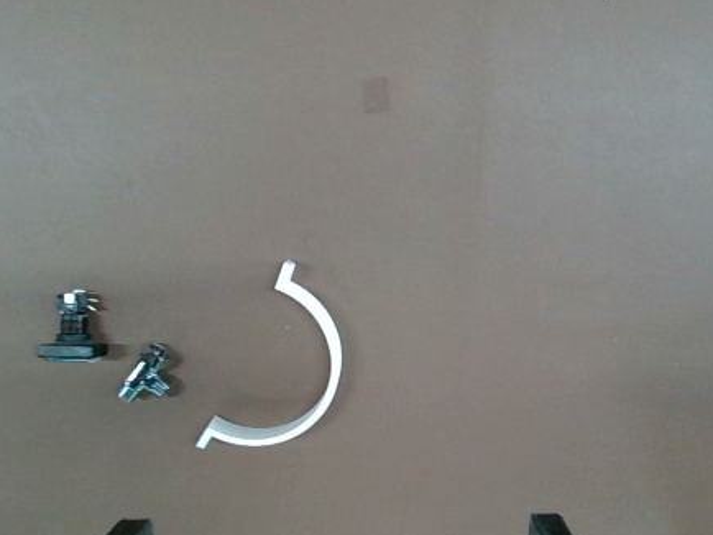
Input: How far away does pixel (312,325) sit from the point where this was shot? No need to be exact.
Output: 59 cm
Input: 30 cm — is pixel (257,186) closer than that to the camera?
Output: no
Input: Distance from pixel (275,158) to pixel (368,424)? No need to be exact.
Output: 26 cm
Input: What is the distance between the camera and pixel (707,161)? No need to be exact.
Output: 56 cm
